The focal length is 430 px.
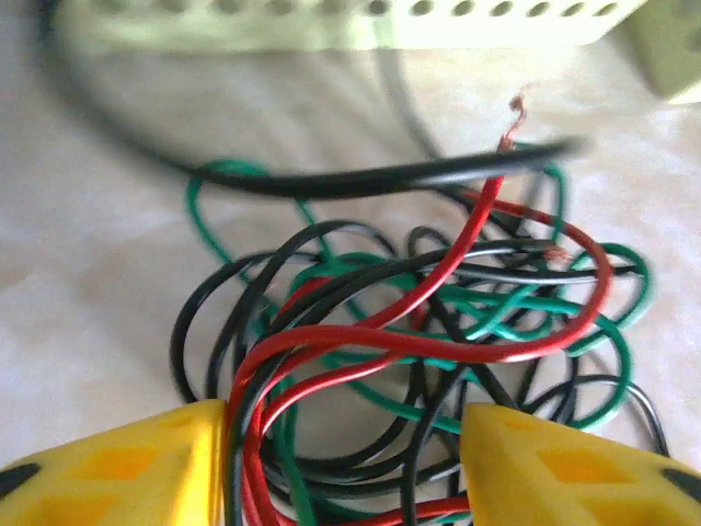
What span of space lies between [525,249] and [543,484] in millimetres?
73

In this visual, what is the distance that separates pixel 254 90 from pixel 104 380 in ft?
0.319

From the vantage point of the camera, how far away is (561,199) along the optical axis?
0.494ft

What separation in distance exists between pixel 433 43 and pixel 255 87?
6.6 centimetres

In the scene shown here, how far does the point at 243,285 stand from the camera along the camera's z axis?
4.93 inches

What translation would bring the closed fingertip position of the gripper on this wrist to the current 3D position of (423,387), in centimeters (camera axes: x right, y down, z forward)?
(2.1, -0.2, 2.3)

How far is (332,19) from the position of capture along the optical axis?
130mm

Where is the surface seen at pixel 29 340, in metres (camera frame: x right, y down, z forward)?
(-0.081, 0.019, 0.110)

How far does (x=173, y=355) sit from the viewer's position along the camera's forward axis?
114mm

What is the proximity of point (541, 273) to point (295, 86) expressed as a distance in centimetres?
9.7

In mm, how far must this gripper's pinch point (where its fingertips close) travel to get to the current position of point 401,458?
34

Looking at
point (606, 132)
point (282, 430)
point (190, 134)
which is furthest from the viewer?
point (606, 132)

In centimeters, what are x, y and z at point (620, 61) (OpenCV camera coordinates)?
(11.8, -8.7, 18.1)

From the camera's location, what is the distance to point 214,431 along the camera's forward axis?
85 mm

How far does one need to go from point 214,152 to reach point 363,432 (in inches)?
3.72

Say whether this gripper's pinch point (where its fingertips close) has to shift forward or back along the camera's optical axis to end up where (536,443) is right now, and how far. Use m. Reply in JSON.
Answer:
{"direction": "back", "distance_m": 0.021}

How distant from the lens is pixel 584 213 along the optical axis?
16.0cm

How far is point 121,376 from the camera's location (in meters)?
0.113

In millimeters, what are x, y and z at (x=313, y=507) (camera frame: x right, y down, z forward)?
(-8, 62, 110)

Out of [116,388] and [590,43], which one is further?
[590,43]

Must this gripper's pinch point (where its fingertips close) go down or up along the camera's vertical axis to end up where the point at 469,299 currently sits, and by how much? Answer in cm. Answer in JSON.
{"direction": "up", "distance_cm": 2.5}

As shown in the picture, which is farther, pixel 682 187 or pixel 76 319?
pixel 682 187

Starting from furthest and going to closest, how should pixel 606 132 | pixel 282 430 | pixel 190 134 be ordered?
pixel 606 132 → pixel 190 134 → pixel 282 430

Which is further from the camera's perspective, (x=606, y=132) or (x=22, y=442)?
(x=606, y=132)

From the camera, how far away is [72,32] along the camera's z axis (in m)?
0.116

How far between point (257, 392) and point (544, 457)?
52mm

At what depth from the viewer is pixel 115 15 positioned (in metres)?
0.113
